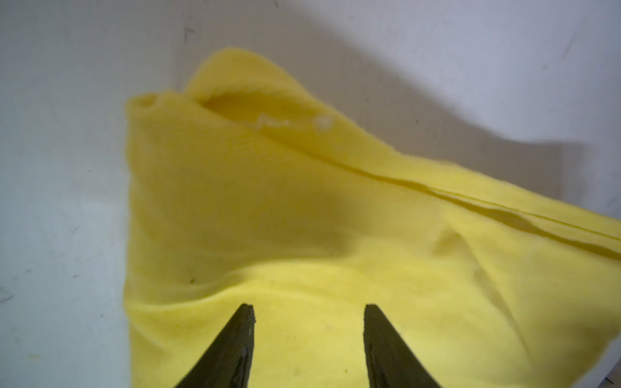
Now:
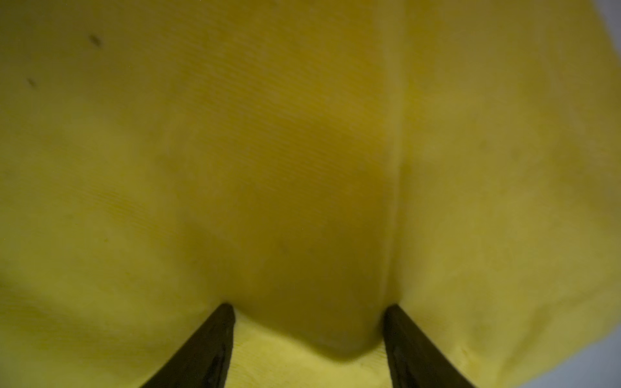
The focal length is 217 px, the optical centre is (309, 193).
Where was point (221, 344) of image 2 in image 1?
on the gripper
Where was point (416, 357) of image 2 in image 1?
on the gripper
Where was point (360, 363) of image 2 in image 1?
out of view
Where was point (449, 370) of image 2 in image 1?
on the gripper
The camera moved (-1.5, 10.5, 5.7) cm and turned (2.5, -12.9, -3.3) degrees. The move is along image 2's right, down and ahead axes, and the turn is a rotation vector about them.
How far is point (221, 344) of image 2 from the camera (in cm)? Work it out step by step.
In image 1: it moves with the camera, so can't triangulate
Depth ≈ 8.0 cm
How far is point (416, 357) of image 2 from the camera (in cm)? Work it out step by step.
In image 1: it moves with the camera, so can't triangulate
Depth ≈ 6.8 cm
